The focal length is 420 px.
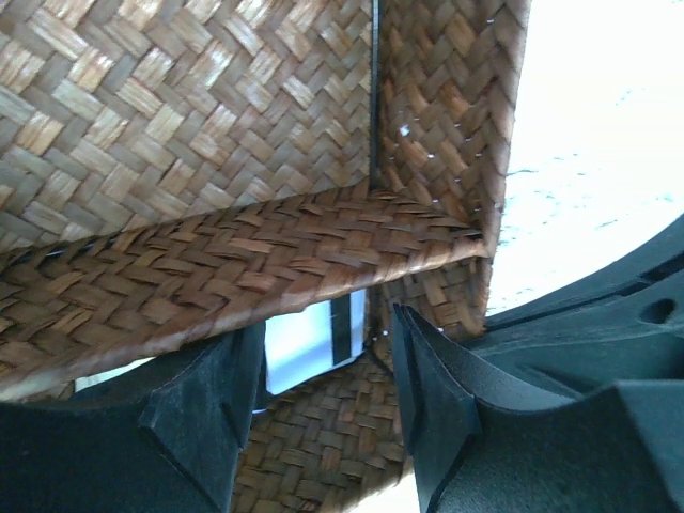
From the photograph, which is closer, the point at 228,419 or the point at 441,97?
the point at 228,419

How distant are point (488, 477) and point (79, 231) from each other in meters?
0.150

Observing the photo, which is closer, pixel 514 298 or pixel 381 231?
pixel 381 231

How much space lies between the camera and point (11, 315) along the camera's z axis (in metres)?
0.111

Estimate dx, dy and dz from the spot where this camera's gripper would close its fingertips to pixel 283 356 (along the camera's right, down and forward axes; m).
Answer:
(-0.024, 0.029, 0.063)

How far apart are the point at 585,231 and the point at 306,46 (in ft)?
0.809

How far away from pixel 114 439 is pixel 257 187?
12.8cm

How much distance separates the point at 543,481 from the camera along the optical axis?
49 millimetres

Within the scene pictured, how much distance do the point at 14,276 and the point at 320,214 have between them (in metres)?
0.102

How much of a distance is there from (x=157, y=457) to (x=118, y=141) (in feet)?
0.372

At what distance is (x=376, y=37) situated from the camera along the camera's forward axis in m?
0.169

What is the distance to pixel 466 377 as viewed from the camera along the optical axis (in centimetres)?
8.2

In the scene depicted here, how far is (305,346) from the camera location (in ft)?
0.711

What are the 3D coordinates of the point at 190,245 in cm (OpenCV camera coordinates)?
(-5.3, -0.6, 14.3)

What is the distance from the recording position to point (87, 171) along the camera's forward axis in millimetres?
141

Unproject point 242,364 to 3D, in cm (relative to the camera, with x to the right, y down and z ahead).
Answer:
(-3.1, 3.1, 12.4)

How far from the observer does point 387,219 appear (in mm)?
157

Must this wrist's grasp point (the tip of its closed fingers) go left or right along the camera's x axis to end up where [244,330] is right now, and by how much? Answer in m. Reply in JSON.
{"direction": "left", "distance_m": 0.024}

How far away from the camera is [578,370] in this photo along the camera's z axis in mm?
139

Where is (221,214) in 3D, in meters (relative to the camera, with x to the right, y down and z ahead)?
(-0.049, -0.019, 0.166)

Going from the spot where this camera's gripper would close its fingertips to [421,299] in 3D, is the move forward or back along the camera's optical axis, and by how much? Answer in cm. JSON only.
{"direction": "forward", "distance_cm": 2.9}

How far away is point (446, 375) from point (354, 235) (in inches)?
2.84

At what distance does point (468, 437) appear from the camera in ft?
0.215

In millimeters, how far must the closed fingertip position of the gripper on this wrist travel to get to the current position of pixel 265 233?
36

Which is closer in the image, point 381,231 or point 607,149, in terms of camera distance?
point 381,231

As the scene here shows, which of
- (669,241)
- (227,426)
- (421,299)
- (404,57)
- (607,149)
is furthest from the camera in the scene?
(607,149)

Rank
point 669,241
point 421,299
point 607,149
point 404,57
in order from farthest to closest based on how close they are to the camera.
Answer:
point 607,149 > point 421,299 > point 404,57 > point 669,241
